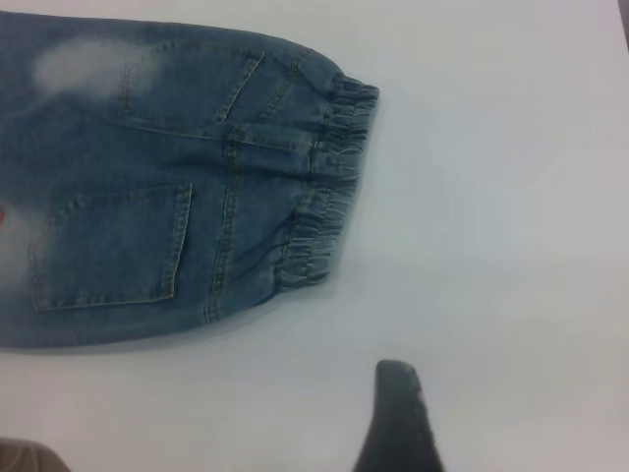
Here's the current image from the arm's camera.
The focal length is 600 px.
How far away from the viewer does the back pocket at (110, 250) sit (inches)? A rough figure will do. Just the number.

20

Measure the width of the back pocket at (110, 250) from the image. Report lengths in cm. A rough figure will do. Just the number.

13

